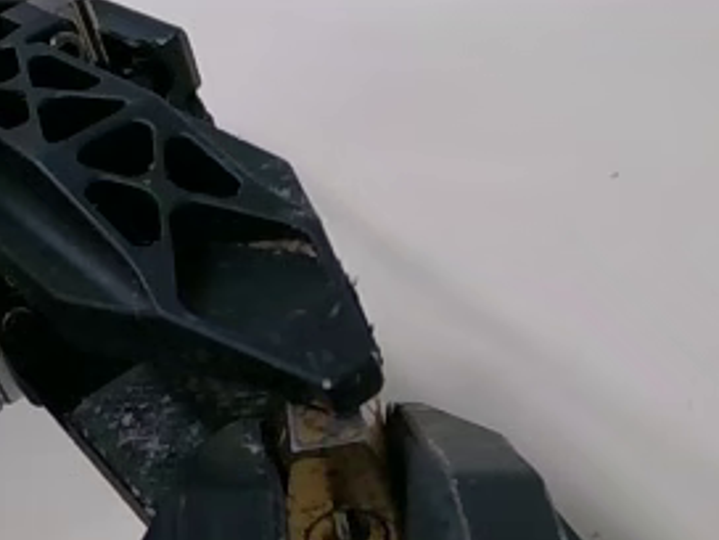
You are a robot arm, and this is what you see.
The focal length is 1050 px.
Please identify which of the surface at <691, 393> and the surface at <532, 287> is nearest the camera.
the surface at <691, 393>
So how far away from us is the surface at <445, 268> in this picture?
0.279 m
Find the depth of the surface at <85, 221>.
0.099 m
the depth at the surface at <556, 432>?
0.232 m
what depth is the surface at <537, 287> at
0.262 m
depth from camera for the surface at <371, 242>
0.298 m
